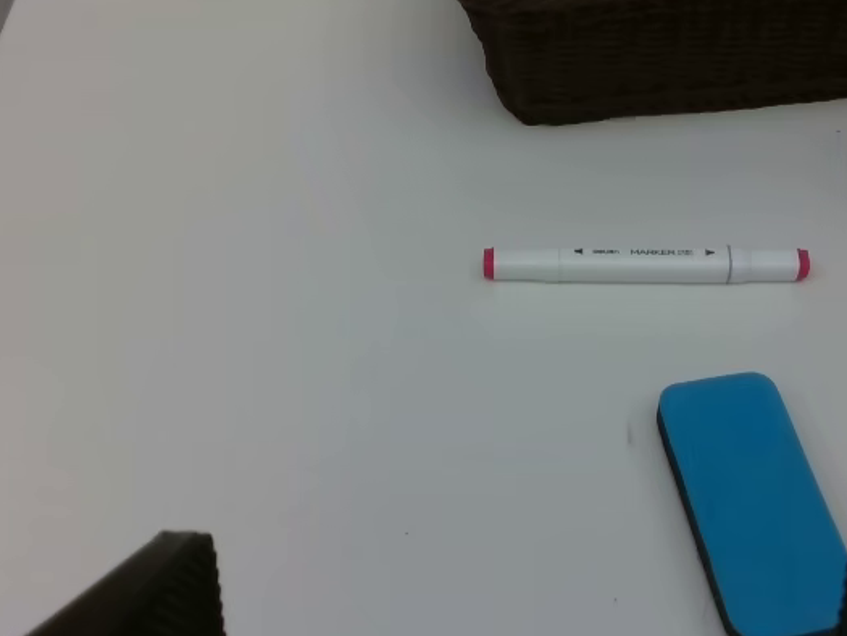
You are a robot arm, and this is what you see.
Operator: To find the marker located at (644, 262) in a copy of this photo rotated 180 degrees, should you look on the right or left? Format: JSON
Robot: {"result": "left"}
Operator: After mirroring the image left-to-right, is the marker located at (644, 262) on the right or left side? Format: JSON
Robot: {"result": "left"}
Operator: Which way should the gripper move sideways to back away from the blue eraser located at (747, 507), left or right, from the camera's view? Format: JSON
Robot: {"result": "left"}
